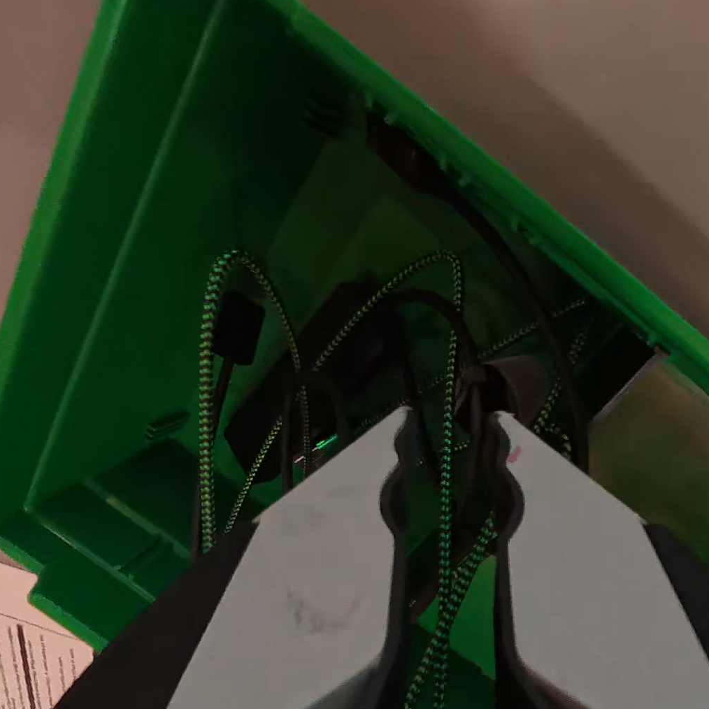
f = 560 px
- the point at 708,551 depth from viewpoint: 210 millimetres
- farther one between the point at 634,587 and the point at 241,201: the point at 241,201
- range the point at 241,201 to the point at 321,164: 38 millimetres
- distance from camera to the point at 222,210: 219 millimetres
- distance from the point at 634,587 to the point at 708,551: 189 millimetres
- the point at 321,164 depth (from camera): 242 millimetres
